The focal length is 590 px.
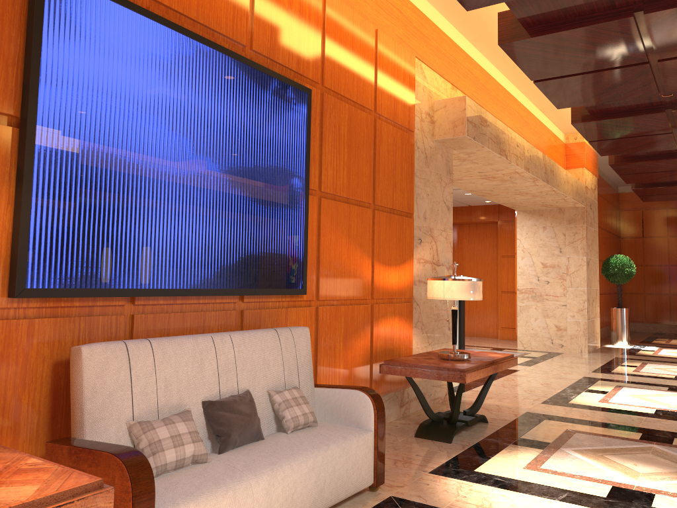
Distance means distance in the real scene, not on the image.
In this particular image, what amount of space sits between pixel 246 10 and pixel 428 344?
144 inches

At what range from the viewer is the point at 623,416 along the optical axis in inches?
221

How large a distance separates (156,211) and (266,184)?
897 millimetres

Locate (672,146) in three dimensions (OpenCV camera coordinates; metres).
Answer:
(4.84, -1.22, 8.50)

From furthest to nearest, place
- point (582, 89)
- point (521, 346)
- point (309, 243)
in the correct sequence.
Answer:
point (521, 346) → point (582, 89) → point (309, 243)

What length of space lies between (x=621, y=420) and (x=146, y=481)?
4787 mm

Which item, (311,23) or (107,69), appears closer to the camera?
(107,69)

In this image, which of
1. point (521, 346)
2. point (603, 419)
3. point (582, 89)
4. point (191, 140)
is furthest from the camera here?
point (521, 346)

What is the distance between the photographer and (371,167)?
497 cm

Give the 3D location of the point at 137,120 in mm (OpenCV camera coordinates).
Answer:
(-1001, -546, 2914)

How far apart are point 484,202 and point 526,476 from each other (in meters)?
8.84

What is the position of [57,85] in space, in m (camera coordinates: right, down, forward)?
(-1.23, -0.63, 2.57)

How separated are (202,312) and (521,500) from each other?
211cm

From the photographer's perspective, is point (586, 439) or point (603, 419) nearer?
point (586, 439)

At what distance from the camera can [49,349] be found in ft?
8.38

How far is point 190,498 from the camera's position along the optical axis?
2287mm

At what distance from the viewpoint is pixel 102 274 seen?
8.94ft

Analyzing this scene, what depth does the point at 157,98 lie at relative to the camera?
302 centimetres

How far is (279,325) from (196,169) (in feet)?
4.03

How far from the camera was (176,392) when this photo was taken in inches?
108

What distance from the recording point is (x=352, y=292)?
15.2ft

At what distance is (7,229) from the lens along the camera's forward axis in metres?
2.42

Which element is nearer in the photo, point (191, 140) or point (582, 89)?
point (191, 140)
